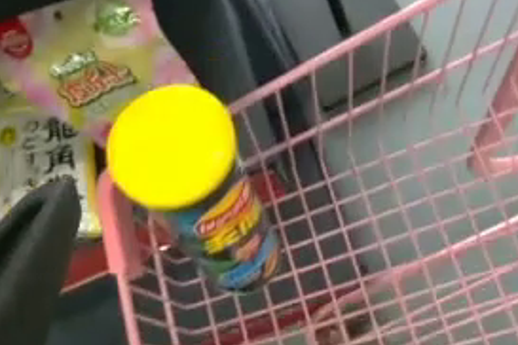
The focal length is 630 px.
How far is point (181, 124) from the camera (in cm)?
33.3
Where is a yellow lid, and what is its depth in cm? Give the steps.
Position in the image: (169, 146)
Edge pixels: (125, 193), (217, 100)
Size in the image = sqrt((217 - 125)**2 + (193 - 100)**2) = 131 px
Actual size ~ 6.9 cm
Depth = focal length * actual size / size in the image = 630 * 6.9 / 131 = 33.2 cm
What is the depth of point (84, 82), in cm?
58.2
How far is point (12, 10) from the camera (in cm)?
74.2
